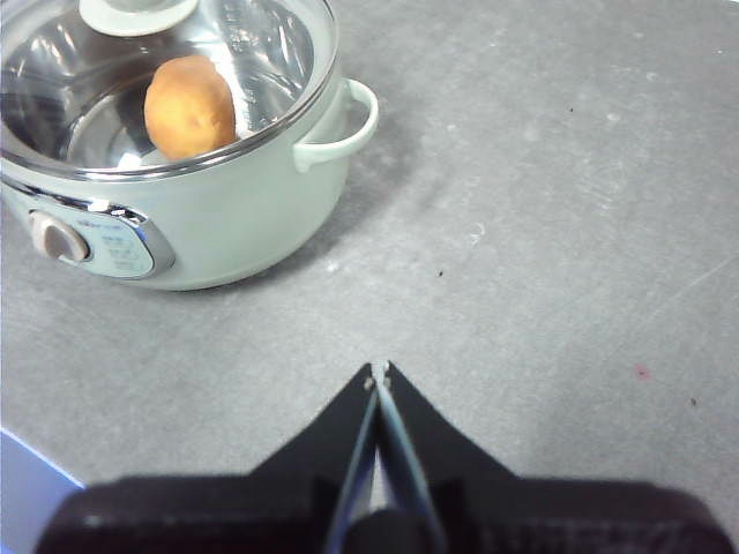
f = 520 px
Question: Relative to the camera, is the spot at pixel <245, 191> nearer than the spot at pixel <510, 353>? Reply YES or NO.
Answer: YES.

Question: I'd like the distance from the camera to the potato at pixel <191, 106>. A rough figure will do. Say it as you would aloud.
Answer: Fourteen inches.

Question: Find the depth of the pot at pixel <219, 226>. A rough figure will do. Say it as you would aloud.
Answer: Thirteen inches.

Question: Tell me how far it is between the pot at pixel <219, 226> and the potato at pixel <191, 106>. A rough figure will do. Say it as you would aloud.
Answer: Four inches.

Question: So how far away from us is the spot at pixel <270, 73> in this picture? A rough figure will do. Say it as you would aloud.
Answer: Sixteen inches.

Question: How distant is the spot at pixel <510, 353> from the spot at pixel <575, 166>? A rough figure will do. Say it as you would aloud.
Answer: Eight inches.

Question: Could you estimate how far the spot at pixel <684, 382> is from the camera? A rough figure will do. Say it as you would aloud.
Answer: Fourteen inches.

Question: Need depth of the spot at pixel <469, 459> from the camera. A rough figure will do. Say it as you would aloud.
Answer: Three inches.

